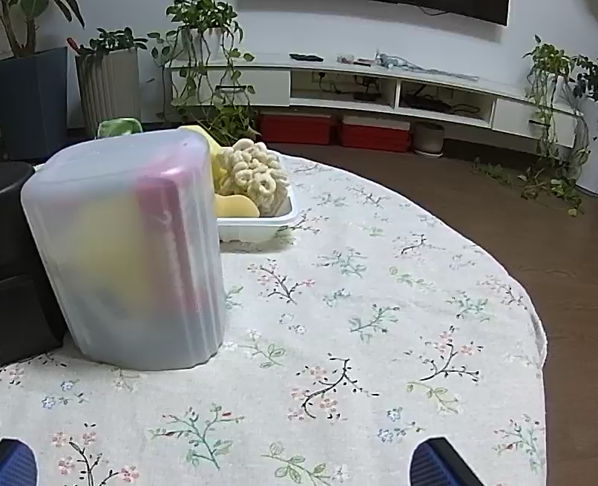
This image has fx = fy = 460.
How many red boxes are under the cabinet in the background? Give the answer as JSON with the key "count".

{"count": 2}

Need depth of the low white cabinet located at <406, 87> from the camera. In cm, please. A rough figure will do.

210 cm

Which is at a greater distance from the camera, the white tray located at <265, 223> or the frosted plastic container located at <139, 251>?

the white tray

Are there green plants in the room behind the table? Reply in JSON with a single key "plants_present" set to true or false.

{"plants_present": true}

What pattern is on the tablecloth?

It has a print of small flowers and leafy sprigs on a white background.

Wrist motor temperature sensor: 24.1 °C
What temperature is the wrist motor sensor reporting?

24.1 °C

